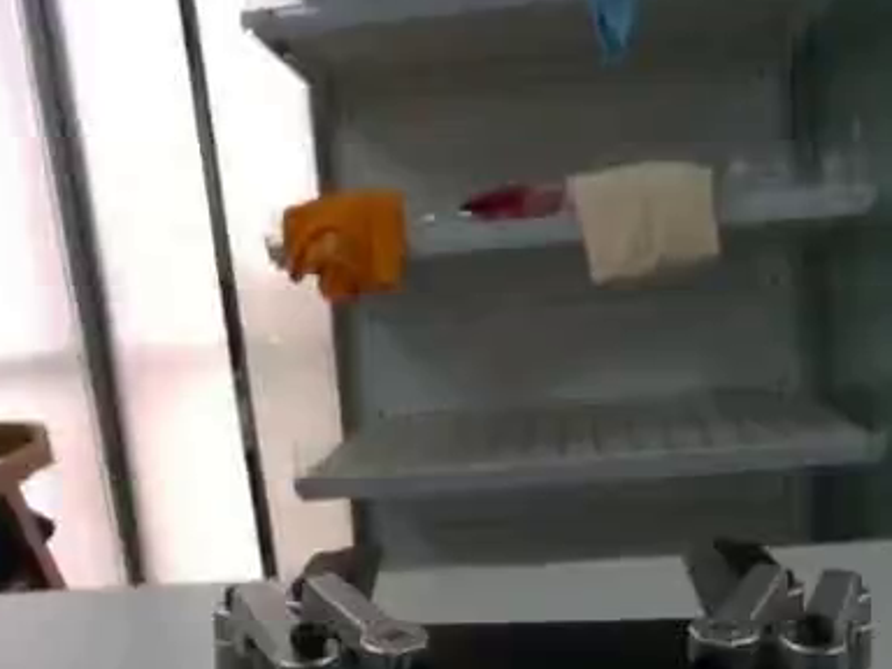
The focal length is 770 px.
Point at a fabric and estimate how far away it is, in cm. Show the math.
Location: (644, 205)
Endpoints: (582, 231), (714, 207)
Size in the image = sqrt((714 - 582)^2 + (231 - 207)^2) = 134 px
Real size ≈ 19.2 cm
Depth = focal length * real size / size in the image = 770 * 19.2 / 134 = 110.3 cm
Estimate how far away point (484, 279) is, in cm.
150.8
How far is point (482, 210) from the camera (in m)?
1.265
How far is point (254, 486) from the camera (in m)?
1.118
